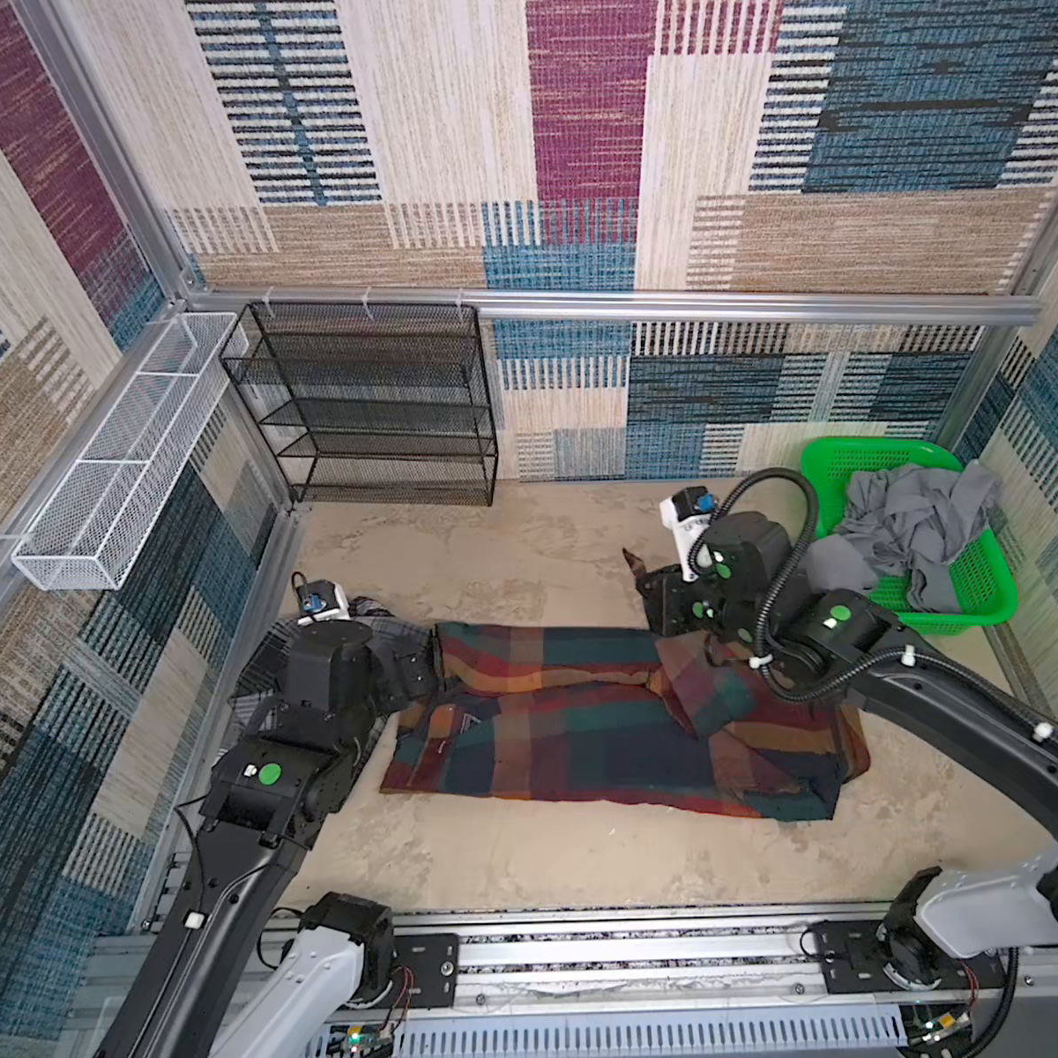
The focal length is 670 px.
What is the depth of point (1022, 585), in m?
1.010
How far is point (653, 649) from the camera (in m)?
0.760
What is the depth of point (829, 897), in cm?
80.9
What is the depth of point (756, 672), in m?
0.559
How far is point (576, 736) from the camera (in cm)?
90.7
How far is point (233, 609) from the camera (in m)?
1.094
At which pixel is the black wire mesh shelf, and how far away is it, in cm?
(361, 403), 113.0 cm
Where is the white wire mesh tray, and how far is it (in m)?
(93, 530), 0.717 m
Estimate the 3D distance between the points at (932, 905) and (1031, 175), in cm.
88.9
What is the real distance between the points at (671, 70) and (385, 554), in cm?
80.8
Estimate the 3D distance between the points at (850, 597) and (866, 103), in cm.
62.6
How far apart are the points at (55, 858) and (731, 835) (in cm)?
76.7
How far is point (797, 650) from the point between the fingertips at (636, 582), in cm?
25.8
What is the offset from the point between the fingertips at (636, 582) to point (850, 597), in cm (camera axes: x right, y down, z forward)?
16.2, 0.2, -21.1
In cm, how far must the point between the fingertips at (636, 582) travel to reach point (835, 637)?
27.7
